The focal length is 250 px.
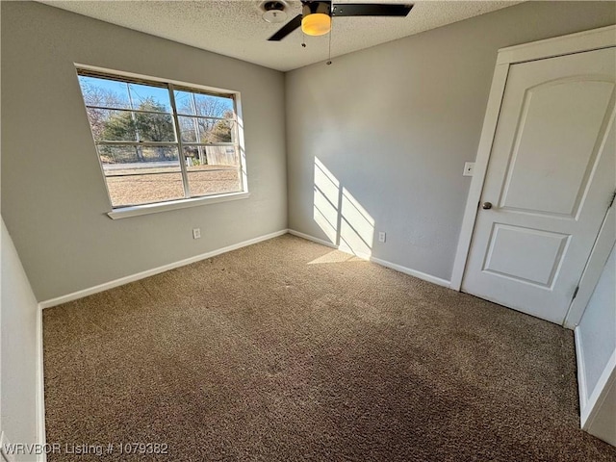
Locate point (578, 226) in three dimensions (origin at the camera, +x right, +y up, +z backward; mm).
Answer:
(1957, 31, -1834)

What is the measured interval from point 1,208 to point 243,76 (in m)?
2.58

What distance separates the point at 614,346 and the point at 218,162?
3610 millimetres

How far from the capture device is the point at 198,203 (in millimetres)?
3029

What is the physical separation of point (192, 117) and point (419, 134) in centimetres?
246

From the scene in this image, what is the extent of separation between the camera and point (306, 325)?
6.67 ft

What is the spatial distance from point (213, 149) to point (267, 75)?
48.1 inches

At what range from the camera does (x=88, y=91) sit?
2.20 meters

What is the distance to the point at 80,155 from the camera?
2.17 metres

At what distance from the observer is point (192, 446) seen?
122 cm

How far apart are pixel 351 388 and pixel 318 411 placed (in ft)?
0.81

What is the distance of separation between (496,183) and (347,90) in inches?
70.9

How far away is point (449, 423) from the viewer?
1312mm

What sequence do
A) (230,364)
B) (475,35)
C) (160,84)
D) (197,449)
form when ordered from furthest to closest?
(160,84) > (475,35) > (230,364) > (197,449)

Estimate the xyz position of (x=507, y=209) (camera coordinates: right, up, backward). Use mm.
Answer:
(1658, 180, -2107)

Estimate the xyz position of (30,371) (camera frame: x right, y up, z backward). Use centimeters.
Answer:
(-151, -76, -138)

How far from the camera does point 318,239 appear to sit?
379cm

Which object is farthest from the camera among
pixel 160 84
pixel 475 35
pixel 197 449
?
pixel 160 84

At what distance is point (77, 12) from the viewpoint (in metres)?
1.95

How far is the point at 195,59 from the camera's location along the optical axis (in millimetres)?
2674

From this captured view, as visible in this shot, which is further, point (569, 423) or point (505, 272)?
point (505, 272)
